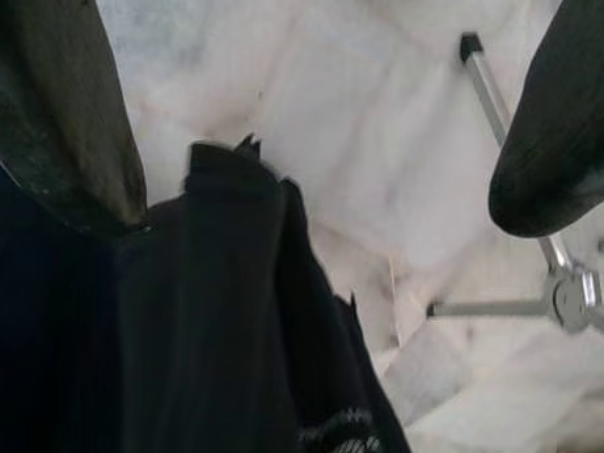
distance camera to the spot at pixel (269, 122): 73 cm
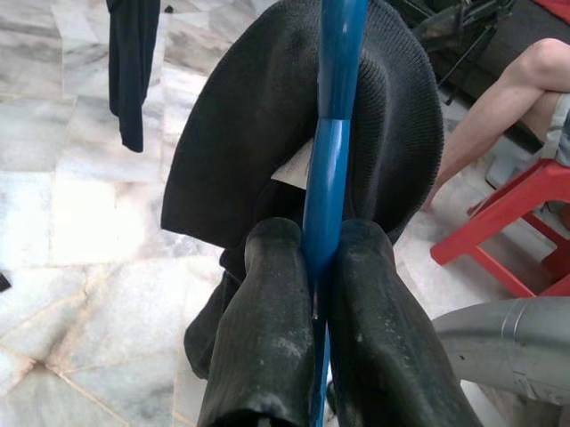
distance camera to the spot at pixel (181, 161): 17 cm
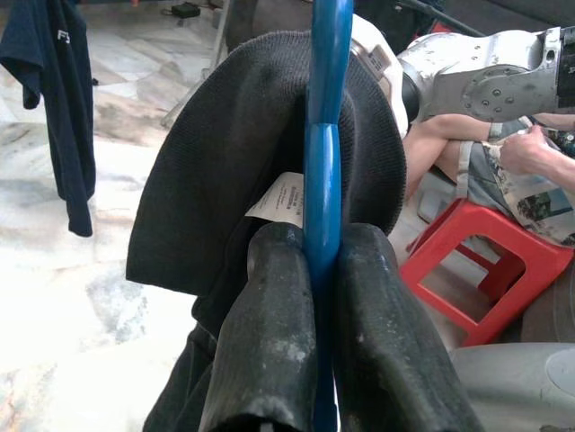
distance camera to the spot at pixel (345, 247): 8 cm
